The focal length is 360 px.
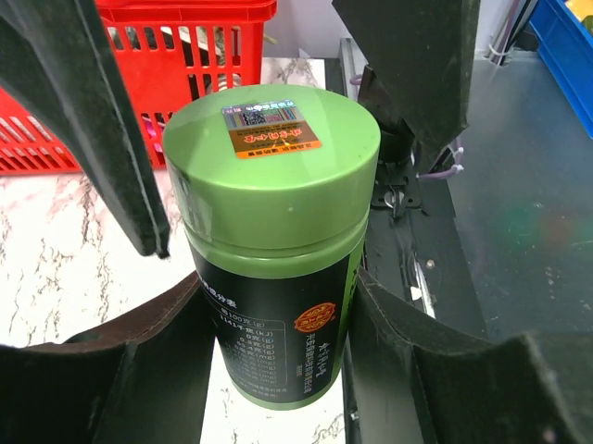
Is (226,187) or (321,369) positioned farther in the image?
(321,369)

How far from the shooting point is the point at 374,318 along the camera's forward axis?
0.297 feet

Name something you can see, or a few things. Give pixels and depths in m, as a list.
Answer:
- bottle (279, 232): 0.072 m

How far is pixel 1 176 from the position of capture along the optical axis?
48.4cm

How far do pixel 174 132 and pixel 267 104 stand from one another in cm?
2.3

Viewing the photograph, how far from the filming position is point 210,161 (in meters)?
0.070

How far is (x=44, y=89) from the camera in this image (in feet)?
0.237

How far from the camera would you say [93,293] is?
39.7 cm

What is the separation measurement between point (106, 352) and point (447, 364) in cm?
5.3

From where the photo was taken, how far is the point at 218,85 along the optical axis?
382mm

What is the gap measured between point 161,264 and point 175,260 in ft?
0.052

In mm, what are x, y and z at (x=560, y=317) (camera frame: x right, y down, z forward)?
(291, 102, 400)

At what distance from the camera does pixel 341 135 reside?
78mm

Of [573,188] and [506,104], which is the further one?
[506,104]

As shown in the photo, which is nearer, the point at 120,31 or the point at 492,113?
the point at 120,31

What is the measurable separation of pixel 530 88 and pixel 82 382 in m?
0.785

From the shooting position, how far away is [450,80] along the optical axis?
0.310 ft

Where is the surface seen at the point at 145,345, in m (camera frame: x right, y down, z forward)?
(-0.031, 0.024, 0.073)
